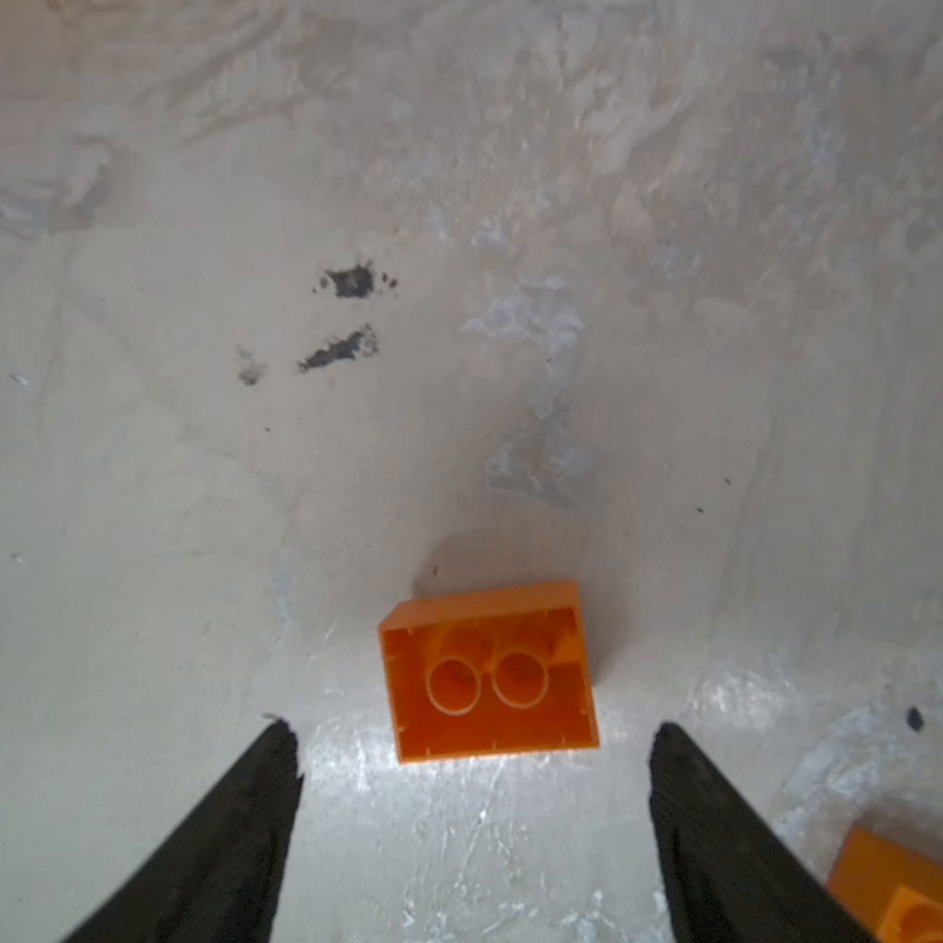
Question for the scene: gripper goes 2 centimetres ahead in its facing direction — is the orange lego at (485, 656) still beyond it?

Yep.

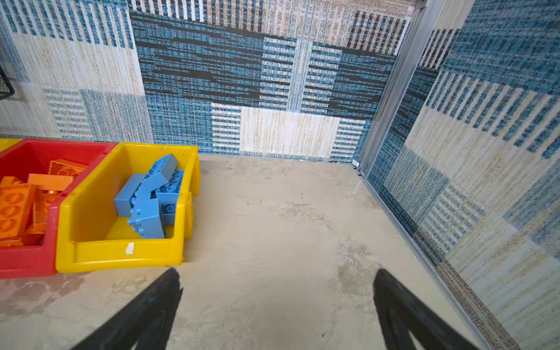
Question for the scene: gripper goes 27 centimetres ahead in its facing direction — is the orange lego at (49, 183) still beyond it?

Nope.

